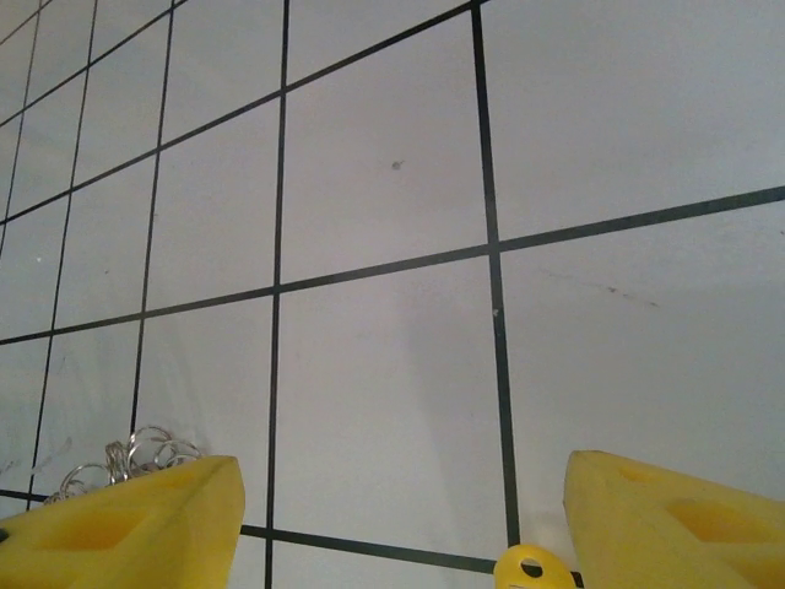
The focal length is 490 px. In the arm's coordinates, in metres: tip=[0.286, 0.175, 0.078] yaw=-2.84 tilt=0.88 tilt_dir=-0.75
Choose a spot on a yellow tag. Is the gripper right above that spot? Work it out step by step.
Yellow tag: pixel (530, 569)
Spot straight below the gripper: (516, 459)
Gap right in the picture ~ 0.003 m
Gap up in the picture ~ -0.029 m
Picture right, in the arm's axes = (cos(yaw), sin(yaw)) = (cos(-2.84), sin(-2.84)) = (-0.955, -0.297)
Picture up, in the arm's axes = (-sin(yaw), cos(yaw)) = (0.297, -0.955)
Move = gap right * picture right + gap up * picture up = 0.003 * (-0.955, -0.297) + (-0.029) * (0.297, -0.955) = (-0.011, 0.027) m
Target = tip + move = (0.286, 0.175) + (-0.011, 0.027) = (0.275, 0.202) m
Length of the move = sqrt((-0.011)**2 + 0.027**2) = 0.029 m
Lined up (within 0.02 m)? 0.029 >= 0.02, so no
